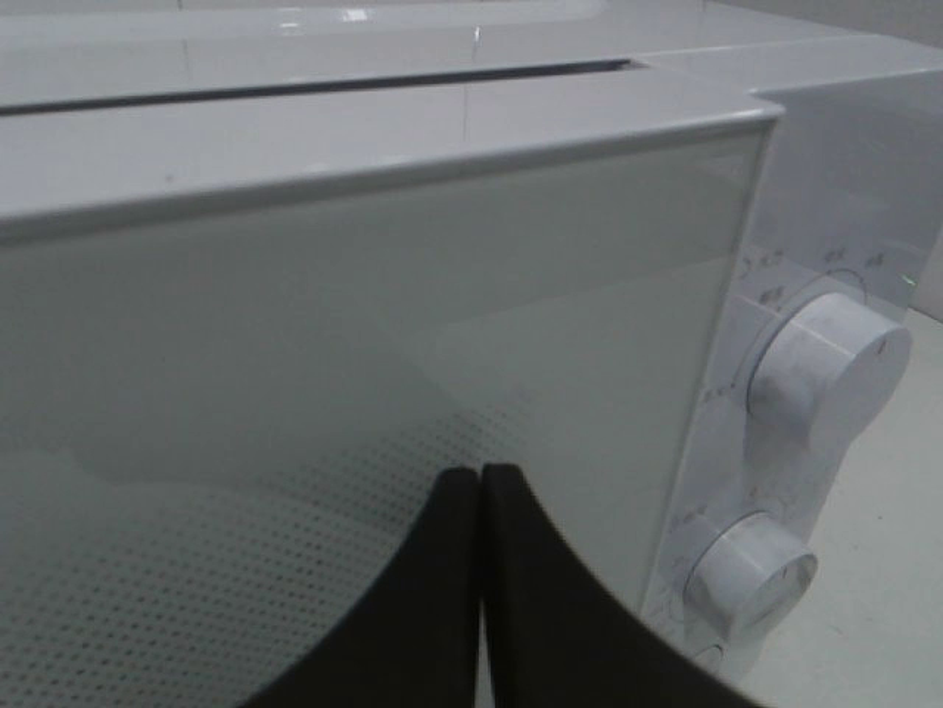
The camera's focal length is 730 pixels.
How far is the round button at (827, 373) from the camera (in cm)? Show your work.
True size ≈ 3.6 cm
Opposite edges: (792, 436), (865, 307)
Size in the image = √((865 − 792)² + (436 − 307)²) = 148 px
Distance = focal length × true size / size in the image = 730 × 3.6 / 148 = 17.8 cm
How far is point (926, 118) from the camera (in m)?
0.17
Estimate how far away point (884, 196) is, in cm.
18.0
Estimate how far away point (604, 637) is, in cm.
7.1
